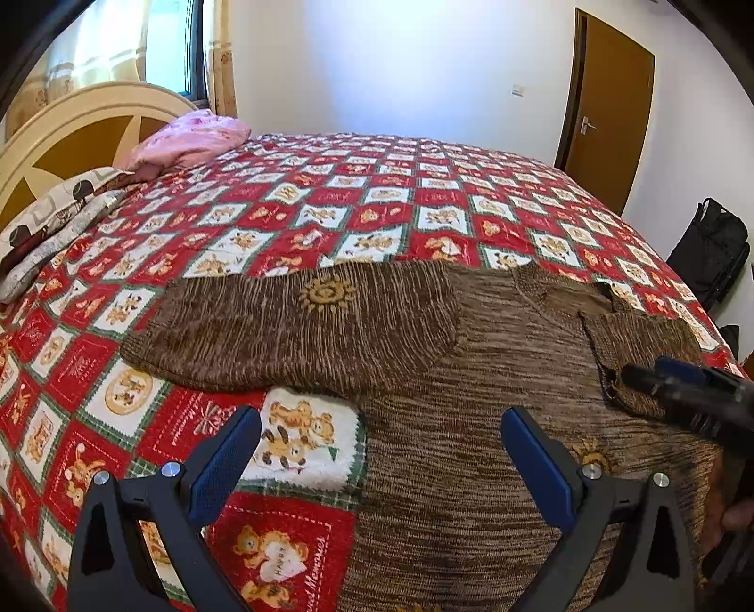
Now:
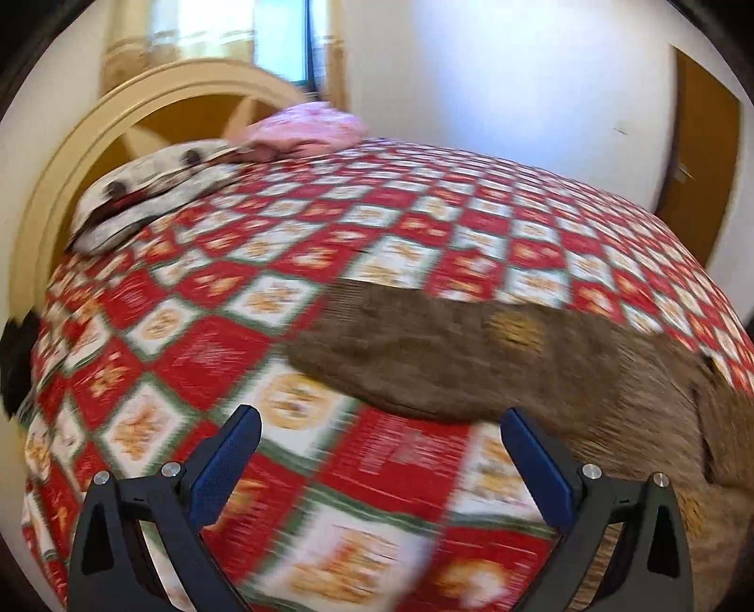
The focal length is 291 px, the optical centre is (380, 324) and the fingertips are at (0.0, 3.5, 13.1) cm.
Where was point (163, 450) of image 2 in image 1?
[51, 450]
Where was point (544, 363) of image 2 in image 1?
[352, 321]
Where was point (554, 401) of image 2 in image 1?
[357, 358]
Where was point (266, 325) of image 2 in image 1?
[116, 332]
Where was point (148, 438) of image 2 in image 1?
[42, 444]
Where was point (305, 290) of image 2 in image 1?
[149, 295]
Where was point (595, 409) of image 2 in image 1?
[416, 361]
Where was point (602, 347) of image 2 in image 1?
[435, 293]
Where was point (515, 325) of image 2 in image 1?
[328, 287]
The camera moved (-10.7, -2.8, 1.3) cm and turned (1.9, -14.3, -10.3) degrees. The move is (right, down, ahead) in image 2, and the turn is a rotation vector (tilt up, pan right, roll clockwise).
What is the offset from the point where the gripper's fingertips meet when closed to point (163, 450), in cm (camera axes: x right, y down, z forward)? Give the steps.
In image 1: (51, 450)
Lens distortion: significant, but it mostly cancels in the depth
Corrected for the turn = (51, 450) rotated by (-1.9, 14.3, 10.3) degrees = (167, 391)
Parallax in y = 391 − 450 = -59 px
Pixels from centre = 391 − 324 = 67 px
Depth = (focal length × move down − pixels from centre × move ahead) / parallax = (291 × (-2.8) − 67 × 1.3) / (-59) = (-814.8 − 87.1) / (-59) = -901.9 / (-59) = 15.3 cm
Right of the camera ≈ -15.8 cm
Down from the camera ≈ 9.2 cm
From the fingertips = (right, down, depth) − fingertips = (-15.8, 9.2, 15.3) − (0.0, 3.5, 13.1) = (-15.8, 5.7, 2.2) cm
Between the fingers? no
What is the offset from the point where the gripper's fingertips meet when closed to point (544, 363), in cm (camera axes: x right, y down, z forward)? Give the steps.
In image 1: (352, 321)
Lens distortion: too large to triangulate
Depth by eye ≈ 22.6 cm
Right of the camera ≈ 14.5 cm
Down from the camera ≈ 3.5 cm
From the fingertips = (right, down, depth) − fingertips = (14.5, 3.5, 22.6) − (0.0, 3.5, 13.1) = (14.5, 0.0, 9.5) cm
Between the fingers? no
